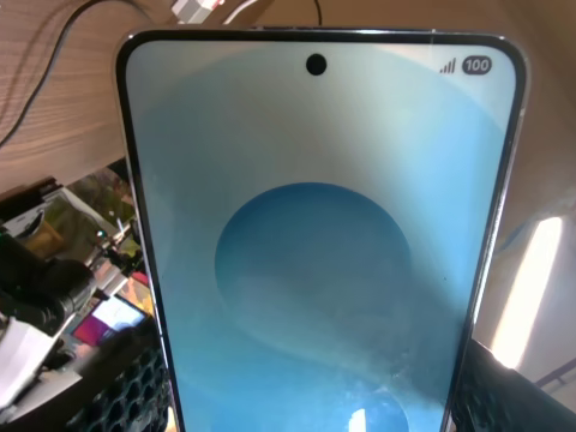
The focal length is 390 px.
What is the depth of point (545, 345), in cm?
227.3
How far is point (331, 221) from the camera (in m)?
0.079
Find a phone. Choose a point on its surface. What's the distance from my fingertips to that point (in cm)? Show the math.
Where the fingertips would meet: pixel (309, 355), depth ≈ 9.5 cm
Phone: pixel (319, 138), depth ≈ 7.3 cm
Ahead = object depth - fingertip depth = 7.3 - 9.5 = -2.2 cm
Right of the fingertips ≈ 0.2 cm
Down from the fingertips ≈ -4.8 cm
Total distance = sqrt(ahead^2 + right^2 + down^2) = sqrt((-2.2)^2 + 0.2^2 + (-4.8)^2) = 5.3 cm
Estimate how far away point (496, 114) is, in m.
0.068
